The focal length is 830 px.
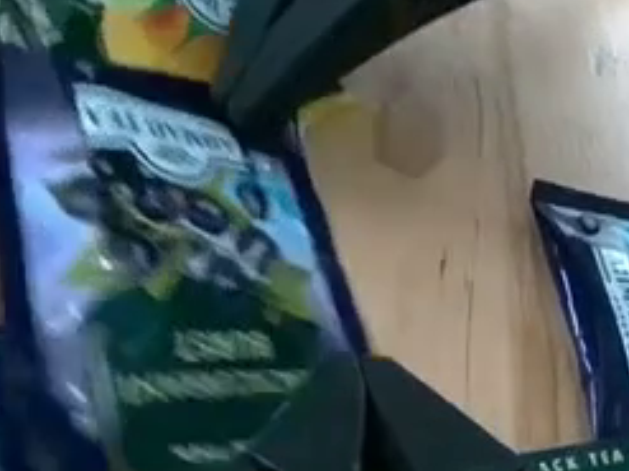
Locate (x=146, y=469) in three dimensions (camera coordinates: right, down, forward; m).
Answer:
(-0.023, 0.032, 0.111)

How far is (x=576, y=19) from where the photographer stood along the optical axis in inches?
9.35

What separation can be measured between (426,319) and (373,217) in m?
0.02

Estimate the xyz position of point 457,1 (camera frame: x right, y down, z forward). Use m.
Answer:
(0.028, -0.046, 0.166)

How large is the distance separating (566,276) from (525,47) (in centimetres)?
7.6

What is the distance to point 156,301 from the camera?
12.4 cm

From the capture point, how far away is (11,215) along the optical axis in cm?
12.1

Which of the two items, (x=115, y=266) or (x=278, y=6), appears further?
(x=278, y=6)

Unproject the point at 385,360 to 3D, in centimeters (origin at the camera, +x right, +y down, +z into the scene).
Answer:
(0.9, 1.6, 10.5)

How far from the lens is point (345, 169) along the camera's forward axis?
0.547ft

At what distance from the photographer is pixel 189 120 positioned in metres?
0.15

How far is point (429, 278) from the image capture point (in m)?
0.16

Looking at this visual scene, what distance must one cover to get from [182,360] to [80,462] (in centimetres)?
2.1

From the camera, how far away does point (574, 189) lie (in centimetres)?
19.3

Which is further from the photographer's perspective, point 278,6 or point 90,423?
point 278,6

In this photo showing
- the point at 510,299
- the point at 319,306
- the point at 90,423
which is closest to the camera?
the point at 90,423

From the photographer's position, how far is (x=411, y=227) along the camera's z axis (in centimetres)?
16.5

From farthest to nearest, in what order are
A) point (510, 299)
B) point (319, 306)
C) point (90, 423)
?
point (510, 299), point (319, 306), point (90, 423)

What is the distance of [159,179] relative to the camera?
136 mm

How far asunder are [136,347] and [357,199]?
0.199 feet

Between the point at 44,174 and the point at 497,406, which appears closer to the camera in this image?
the point at 44,174

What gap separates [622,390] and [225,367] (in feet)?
0.26

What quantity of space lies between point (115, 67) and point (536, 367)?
0.10 metres
